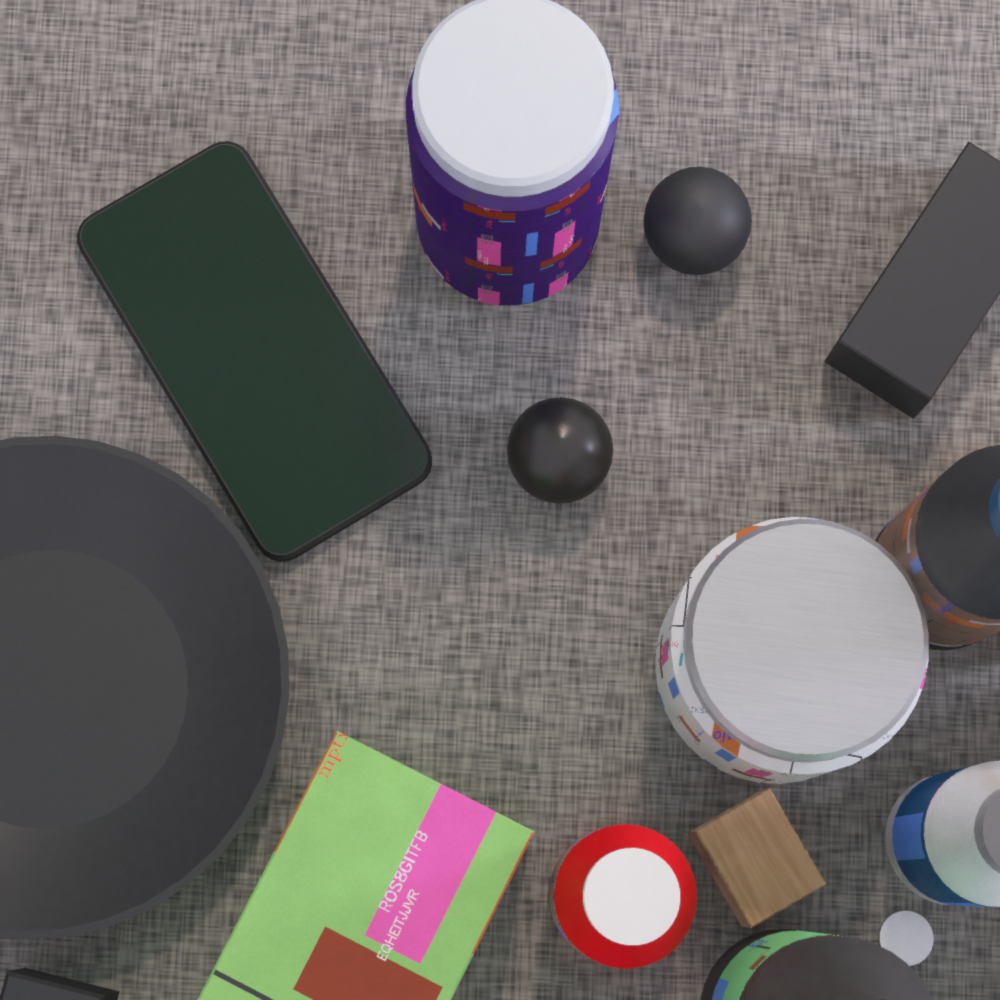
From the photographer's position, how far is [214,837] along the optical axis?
820 mm

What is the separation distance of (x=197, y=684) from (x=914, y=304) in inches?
11.54

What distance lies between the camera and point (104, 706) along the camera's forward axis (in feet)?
2.78

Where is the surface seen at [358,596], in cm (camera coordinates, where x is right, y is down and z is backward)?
(-5.2, 3.5, -85.7)

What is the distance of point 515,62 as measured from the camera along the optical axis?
73.6cm

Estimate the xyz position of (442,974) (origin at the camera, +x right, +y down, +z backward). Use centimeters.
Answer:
(-1.9, 15.6, -76.9)

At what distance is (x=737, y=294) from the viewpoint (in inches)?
34.53

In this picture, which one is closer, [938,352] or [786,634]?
[786,634]

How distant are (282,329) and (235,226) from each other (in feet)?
0.14

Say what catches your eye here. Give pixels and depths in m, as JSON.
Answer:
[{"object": "bottle", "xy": [623, 896], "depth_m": 0.731}, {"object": "coin", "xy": [907, 936], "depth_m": 0.837}]

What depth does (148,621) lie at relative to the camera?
33.52 inches

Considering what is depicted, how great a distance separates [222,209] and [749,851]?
0.31 m

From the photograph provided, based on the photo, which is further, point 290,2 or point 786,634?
point 290,2

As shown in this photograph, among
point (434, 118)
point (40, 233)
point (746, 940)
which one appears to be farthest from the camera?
point (40, 233)

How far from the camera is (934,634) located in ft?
2.69

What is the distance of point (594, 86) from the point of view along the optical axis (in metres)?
0.73

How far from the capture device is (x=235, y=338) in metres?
0.86

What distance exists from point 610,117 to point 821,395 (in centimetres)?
16.9
